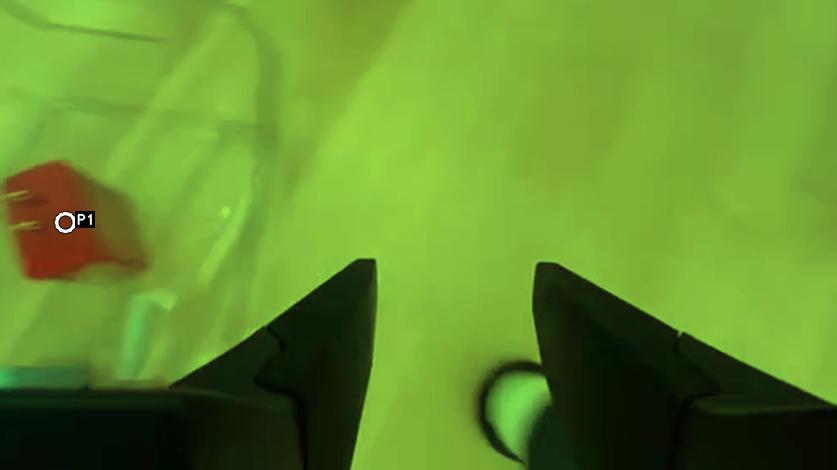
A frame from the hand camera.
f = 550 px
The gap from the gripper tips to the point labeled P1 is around 18.3 cm.
